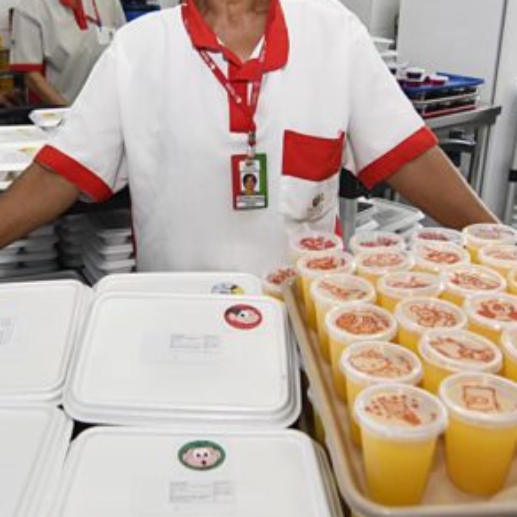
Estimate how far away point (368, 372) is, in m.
0.831
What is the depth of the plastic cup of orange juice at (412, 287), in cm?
102.4
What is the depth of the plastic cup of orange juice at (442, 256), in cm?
113.2
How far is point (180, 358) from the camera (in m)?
1.001
